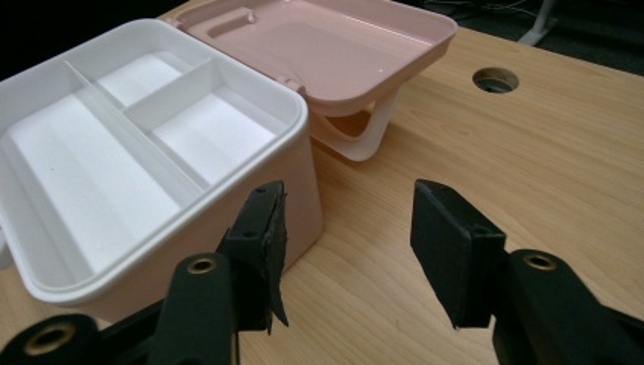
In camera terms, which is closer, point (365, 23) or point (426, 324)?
point (426, 324)

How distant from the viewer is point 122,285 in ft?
0.466

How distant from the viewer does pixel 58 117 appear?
0.833 ft

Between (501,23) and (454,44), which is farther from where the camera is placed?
(501,23)

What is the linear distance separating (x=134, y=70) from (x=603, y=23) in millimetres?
1982

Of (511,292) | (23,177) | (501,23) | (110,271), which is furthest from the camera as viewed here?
(501,23)

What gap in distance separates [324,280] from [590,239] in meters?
0.210

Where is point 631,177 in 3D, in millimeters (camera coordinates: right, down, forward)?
(268, -4, 283)

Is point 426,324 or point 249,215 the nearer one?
point 249,215

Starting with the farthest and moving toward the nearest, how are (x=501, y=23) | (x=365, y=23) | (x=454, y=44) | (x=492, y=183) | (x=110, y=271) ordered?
1. (x=501, y=23)
2. (x=454, y=44)
3. (x=365, y=23)
4. (x=492, y=183)
5. (x=110, y=271)

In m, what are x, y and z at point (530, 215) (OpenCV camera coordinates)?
(0.175, 0.027, 0.274)

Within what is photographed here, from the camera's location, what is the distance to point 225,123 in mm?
224

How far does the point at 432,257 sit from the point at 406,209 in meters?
0.209

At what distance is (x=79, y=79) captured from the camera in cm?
26.2

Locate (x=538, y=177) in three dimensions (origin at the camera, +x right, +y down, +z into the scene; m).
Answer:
(0.195, -0.005, 0.295)

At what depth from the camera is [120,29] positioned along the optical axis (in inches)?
10.89

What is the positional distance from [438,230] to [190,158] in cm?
17.0

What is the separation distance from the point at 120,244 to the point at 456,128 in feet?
1.021

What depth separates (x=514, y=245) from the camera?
0.259m

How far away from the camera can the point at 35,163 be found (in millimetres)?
224

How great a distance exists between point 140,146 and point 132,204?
4.0 centimetres

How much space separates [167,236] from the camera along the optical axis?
0.147 m

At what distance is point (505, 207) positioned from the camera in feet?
0.920
